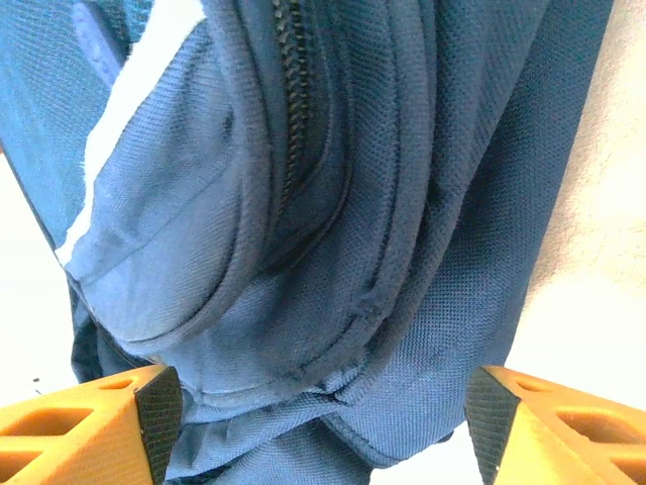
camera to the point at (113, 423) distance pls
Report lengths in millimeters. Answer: 67 mm
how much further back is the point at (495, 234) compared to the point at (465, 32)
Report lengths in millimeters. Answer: 23 mm
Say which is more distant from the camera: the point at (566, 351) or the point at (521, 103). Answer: The point at (566, 351)
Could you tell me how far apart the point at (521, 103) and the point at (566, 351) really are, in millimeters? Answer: 70 mm
